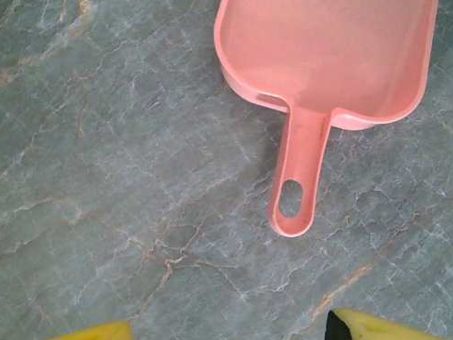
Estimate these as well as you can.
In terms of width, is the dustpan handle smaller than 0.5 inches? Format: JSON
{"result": false}
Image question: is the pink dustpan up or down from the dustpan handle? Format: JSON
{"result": "up"}
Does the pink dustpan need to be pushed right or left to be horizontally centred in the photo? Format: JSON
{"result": "left"}
